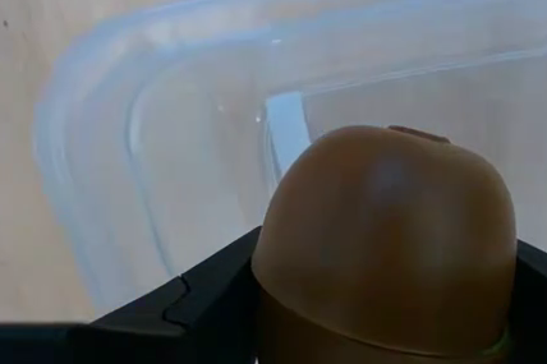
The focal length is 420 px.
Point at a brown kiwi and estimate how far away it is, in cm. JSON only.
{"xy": [384, 252], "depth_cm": 7.1}
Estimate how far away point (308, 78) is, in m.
0.133
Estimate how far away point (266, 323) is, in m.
0.079
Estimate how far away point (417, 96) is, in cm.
13.4
